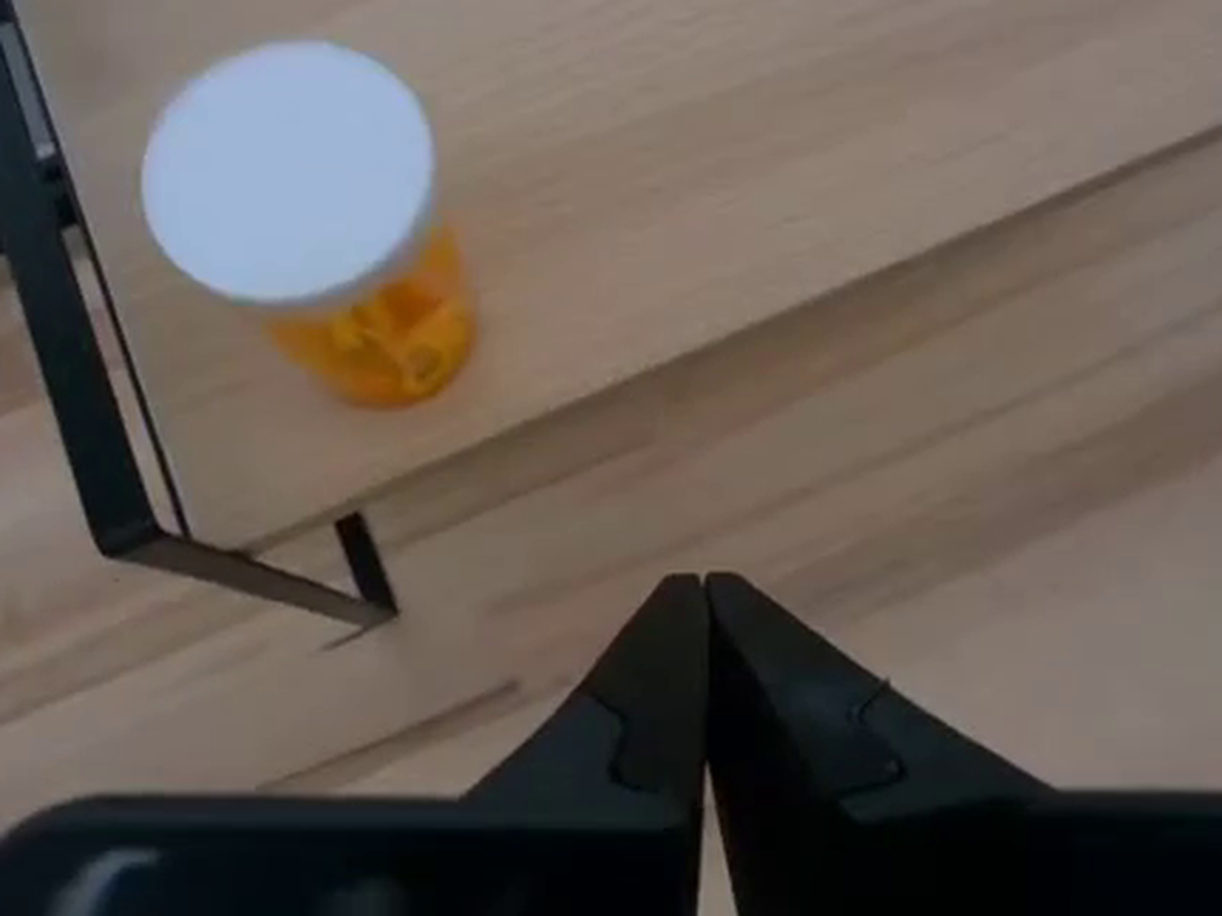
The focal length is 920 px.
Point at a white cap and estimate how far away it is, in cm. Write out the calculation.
Position in the image: (287, 180)
Edges: (143, 172), (432, 172)
Apparent size = 432 − 143 = 289 px
Actual size ≈ 4.4 cm
Distance = focal length × actual size ÷ apparent size = 920 × 4.4 ÷ 289 = 14.0 cm
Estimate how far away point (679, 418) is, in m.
0.351
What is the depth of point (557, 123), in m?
0.215
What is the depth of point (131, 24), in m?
0.222
